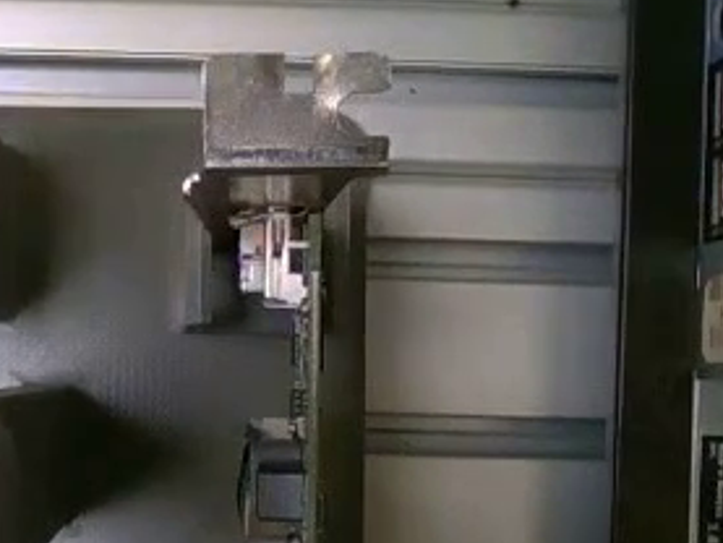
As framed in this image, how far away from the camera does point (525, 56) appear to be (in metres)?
0.25

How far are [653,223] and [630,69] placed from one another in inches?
1.29

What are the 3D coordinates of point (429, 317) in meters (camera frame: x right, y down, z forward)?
(0.015, 0.011, 0.239)

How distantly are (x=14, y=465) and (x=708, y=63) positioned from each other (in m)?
0.18

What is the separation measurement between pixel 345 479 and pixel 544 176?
0.08 metres

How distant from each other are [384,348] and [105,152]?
0.251 ft

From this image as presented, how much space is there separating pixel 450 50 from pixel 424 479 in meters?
0.10

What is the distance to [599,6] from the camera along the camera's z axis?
0.826 ft

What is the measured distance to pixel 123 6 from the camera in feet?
0.77

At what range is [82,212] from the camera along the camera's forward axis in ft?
0.73

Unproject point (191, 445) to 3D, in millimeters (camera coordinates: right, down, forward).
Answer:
(-37, 38, 220)

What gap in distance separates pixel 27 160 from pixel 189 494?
82 mm

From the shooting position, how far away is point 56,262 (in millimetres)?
219

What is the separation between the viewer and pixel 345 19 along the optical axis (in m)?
0.24

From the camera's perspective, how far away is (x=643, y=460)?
0.729 ft

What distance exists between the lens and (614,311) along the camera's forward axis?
0.805 ft

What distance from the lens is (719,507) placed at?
0.22m

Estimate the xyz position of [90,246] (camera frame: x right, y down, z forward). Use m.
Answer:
(-0.060, -0.006, 0.221)
